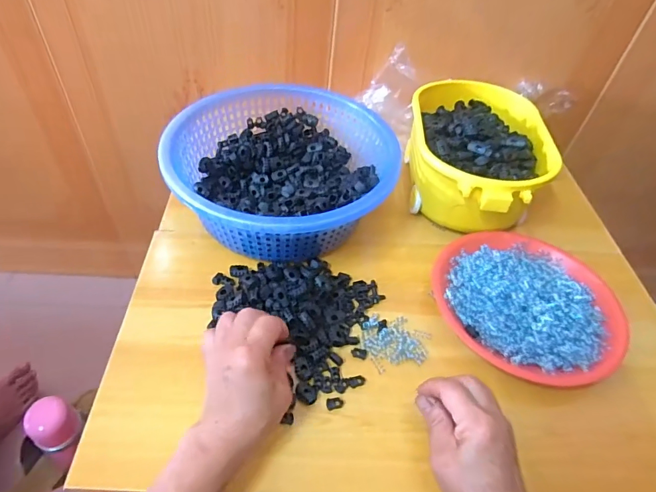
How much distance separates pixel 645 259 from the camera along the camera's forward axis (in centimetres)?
129.9

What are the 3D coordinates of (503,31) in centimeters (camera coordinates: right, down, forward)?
(26.6, -32.9, 68.1)

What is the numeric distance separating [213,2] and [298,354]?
518mm

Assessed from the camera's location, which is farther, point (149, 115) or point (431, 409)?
point (149, 115)

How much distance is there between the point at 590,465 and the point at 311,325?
279 mm

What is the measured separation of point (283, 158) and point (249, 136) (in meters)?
0.061

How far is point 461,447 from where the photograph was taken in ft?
1.093

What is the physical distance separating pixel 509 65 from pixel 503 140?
8.89 inches

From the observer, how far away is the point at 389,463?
37.8 cm

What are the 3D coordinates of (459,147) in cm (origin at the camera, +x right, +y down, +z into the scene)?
(15.9, -12.1, 54.1)

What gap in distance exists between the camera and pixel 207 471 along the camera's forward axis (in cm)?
29.6

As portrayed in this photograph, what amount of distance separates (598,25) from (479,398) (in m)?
0.615

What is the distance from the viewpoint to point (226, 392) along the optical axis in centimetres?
32.3

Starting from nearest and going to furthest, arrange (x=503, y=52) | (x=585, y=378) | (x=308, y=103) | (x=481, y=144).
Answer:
1. (x=585, y=378)
2. (x=481, y=144)
3. (x=308, y=103)
4. (x=503, y=52)

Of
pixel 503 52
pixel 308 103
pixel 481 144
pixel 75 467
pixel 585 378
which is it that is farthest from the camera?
pixel 503 52

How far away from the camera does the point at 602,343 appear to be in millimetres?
454

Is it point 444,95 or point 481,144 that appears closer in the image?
point 481,144

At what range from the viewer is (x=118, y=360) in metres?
0.412

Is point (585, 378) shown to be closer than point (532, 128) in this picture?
Yes

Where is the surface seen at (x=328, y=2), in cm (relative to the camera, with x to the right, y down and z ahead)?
(-0.1, -35.5, 62.8)

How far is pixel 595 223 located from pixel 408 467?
1.437ft

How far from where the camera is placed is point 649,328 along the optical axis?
50.0 cm

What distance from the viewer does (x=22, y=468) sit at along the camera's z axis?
744 millimetres
